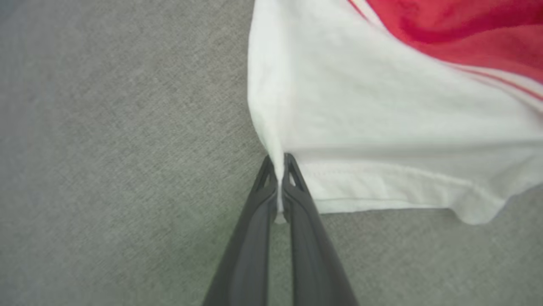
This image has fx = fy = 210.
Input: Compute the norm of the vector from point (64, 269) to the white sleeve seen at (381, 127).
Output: ~7.5 inches
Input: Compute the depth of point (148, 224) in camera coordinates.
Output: ~4.2 inches
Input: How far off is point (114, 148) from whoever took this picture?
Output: ~4.4 inches
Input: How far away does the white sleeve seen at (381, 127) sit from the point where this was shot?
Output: ~3.9 inches
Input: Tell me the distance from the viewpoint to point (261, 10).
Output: ~4.2 inches
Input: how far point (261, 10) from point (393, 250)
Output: ~5.4 inches
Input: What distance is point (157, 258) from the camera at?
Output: ~4.2 inches
